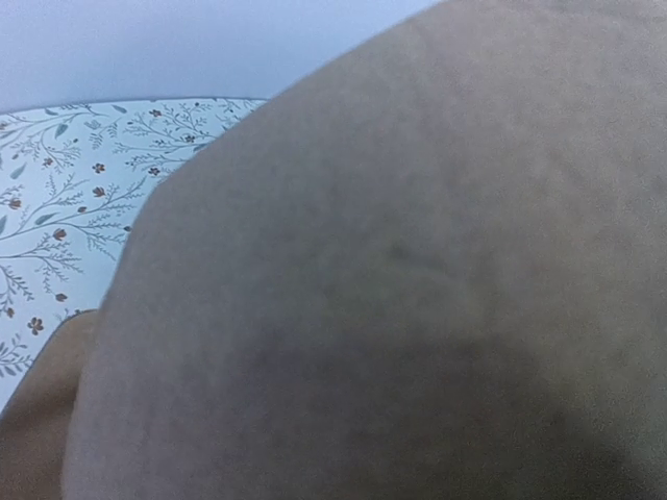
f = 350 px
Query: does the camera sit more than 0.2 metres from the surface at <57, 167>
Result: yes
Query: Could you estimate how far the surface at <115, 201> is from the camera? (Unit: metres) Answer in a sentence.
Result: The surface at <115, 201> has a depth from the camera of 0.362 metres.
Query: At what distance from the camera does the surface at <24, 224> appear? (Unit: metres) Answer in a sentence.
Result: Seen from the camera, the surface at <24, 224> lies at a depth of 0.285 metres.
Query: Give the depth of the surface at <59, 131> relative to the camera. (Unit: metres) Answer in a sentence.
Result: From where the picture was taken, the surface at <59, 131> is about 0.365 metres away.
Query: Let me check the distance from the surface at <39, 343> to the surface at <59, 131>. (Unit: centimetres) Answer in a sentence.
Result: In the real scene, the surface at <39, 343> and the surface at <59, 131> are separated by 28.9 centimetres, point to point.
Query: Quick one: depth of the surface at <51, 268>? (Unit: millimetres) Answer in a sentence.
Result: Measured from the camera, the surface at <51, 268> is 283 millimetres away.
